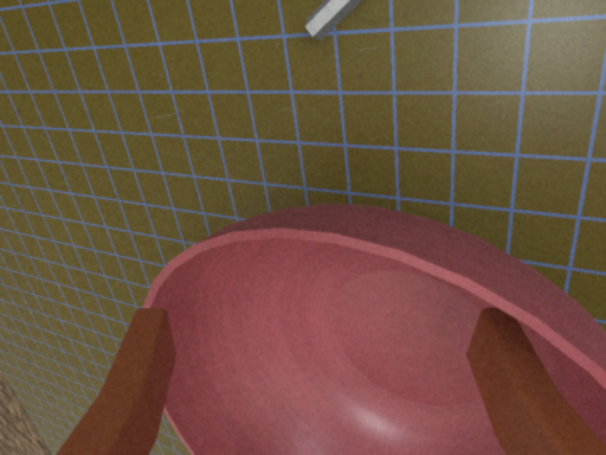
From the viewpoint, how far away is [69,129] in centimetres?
26.1

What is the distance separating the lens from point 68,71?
0.781 feet

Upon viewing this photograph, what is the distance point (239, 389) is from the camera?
240mm

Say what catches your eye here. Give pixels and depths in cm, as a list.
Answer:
- bowl (355, 335): 22.9 cm

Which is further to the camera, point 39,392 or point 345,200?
point 39,392

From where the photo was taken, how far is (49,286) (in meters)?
0.367

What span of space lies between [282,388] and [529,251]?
140 millimetres

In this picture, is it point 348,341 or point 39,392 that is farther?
point 39,392

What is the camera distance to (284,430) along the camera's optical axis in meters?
0.247

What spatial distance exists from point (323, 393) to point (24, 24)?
237 mm

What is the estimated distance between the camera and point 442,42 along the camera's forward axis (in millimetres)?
151

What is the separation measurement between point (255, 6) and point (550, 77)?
0.102 meters

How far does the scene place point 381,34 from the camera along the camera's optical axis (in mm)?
158

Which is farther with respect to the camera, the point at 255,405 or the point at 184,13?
the point at 255,405

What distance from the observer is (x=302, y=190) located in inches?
8.11

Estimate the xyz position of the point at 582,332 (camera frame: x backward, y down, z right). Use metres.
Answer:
(-0.110, 0.024, 0.064)

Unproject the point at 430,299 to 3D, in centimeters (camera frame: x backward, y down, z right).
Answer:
(-19.8, 2.9, 5.2)

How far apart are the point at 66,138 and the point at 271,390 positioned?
0.576ft
